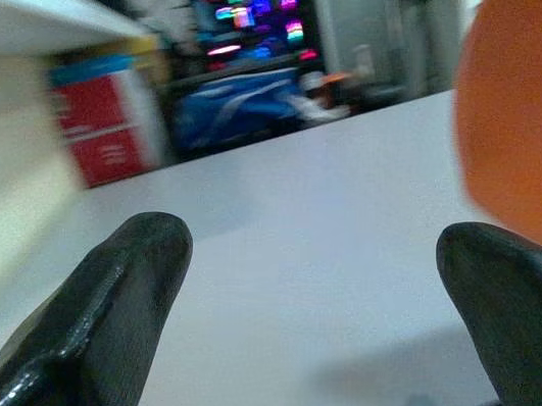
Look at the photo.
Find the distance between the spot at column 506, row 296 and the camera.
2.9 inches
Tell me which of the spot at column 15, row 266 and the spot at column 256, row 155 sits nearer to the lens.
the spot at column 15, row 266
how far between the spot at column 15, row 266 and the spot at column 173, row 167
14.0 inches
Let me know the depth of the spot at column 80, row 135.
32.9 inches
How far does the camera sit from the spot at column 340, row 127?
32.4 inches
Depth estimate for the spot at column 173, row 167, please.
32.8 inches
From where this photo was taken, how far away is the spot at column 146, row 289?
3.1 inches
